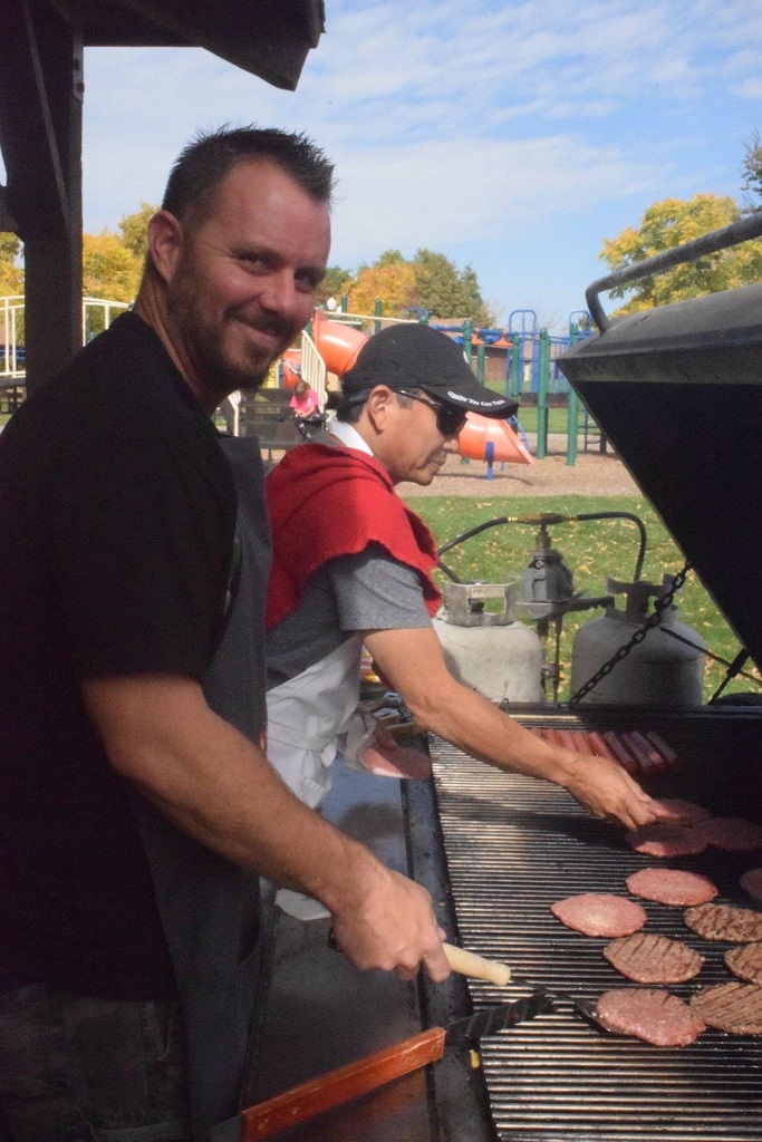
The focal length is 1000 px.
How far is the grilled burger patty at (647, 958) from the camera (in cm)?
217.2
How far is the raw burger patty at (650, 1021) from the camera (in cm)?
192.5
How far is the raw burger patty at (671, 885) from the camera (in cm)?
250.4
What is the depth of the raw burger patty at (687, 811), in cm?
286.3
